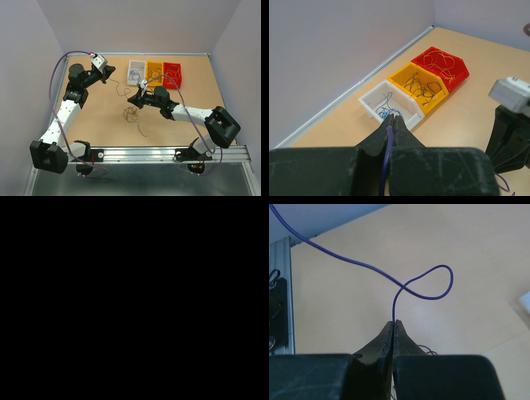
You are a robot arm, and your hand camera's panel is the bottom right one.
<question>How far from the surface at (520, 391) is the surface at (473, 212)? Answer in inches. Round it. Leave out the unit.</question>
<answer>16</answer>
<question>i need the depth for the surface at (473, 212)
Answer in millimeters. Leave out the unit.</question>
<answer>435</answer>
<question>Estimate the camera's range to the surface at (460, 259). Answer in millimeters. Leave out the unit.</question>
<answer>366</answer>
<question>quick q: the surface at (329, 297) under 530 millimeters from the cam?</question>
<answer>yes</answer>
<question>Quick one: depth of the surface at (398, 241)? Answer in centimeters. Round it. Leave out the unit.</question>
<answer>43</answer>
